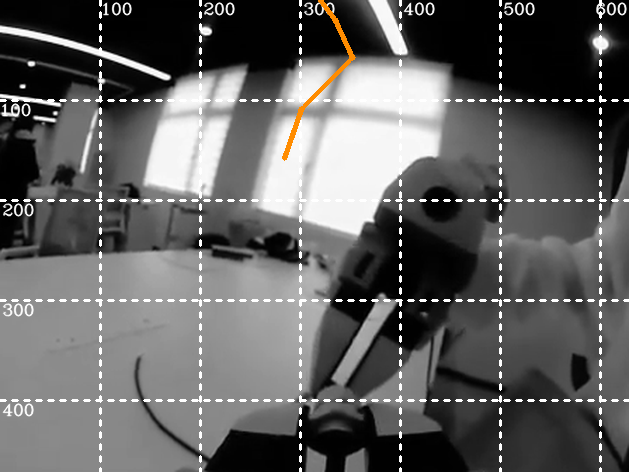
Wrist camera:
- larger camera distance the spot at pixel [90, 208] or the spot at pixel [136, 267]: spot at pixel [90, 208]
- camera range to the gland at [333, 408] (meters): 0.1
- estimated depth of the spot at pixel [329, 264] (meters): 1.6
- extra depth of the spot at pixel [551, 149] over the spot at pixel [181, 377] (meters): 1.4
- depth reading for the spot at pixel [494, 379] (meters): 2.0
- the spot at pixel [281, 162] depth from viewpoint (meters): 2.9
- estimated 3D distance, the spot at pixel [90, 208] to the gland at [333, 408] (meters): 1.6
